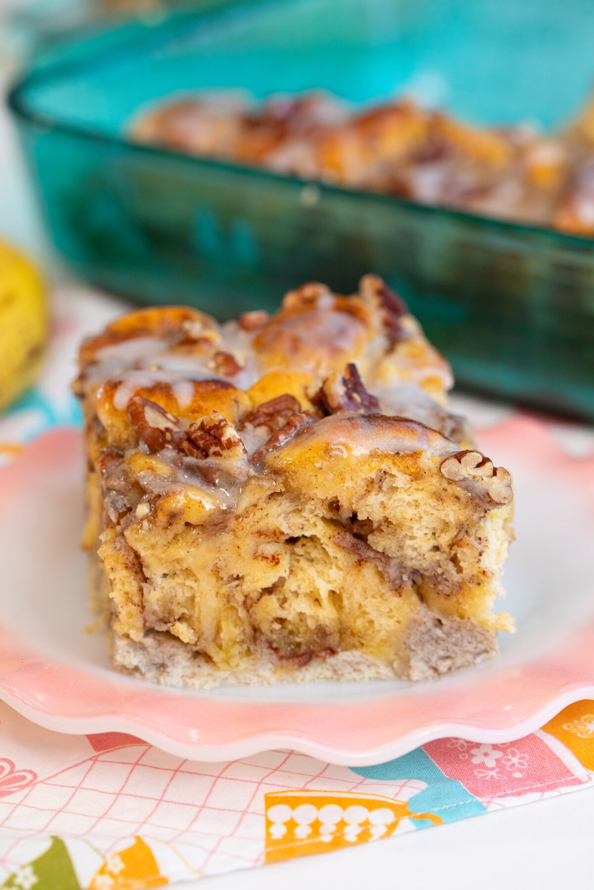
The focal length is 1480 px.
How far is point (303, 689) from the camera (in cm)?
29.2
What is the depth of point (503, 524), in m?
0.29
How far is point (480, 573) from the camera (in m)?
0.29
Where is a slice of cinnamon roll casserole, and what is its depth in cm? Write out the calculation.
Pixel: (288, 496)
Endpoints: (75, 389), (513, 624)
Size in the image = √((513 - 75)² + (624 - 389)²) = 497 px
Physical size ≈ 9.8 cm
Distance = focal length × physical size / size in the image = 1480 × 9.8 / 497 = 29.2 cm
